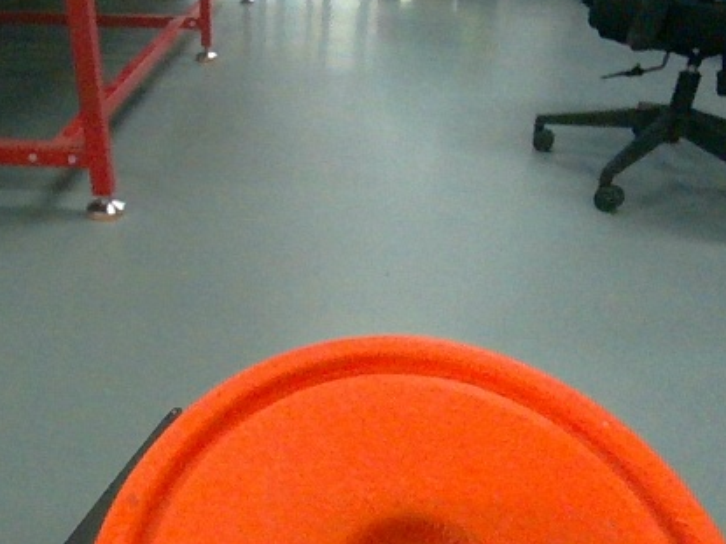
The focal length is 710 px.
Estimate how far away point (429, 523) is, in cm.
7.4
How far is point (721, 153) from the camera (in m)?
1.616
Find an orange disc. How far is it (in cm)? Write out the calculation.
Pixel: (420, 529)
Edge pixels: (109, 510), (704, 510)
Size in the image = 704 - 109 = 595 px
Actual size: about 6.1 cm
Distance = focal length * actual size / size in the image = 710 * 6.1 / 595 = 7.3 cm
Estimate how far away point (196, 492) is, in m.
0.076
